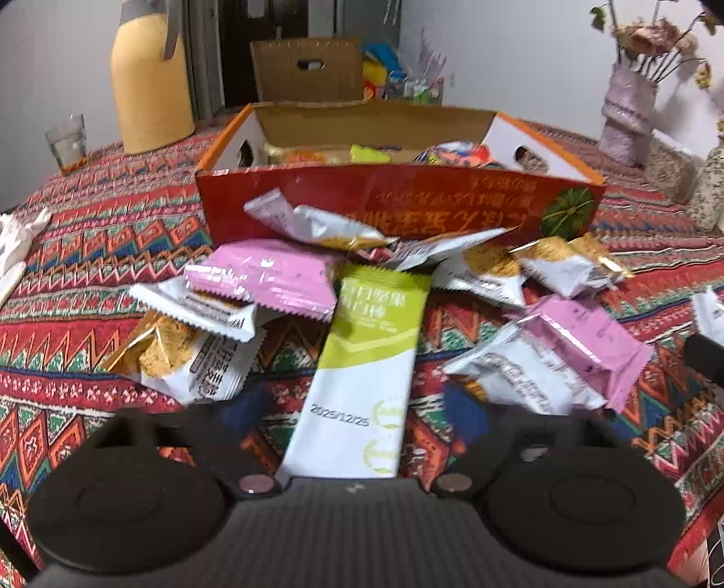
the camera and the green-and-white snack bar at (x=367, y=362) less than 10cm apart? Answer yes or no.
no
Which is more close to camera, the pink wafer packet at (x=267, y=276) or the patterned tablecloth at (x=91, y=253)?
the pink wafer packet
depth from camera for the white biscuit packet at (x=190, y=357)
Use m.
0.149m
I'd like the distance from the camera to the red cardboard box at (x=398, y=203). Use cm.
22.0cm
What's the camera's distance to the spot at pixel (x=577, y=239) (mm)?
243mm
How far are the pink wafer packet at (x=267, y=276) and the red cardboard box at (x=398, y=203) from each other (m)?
0.110m
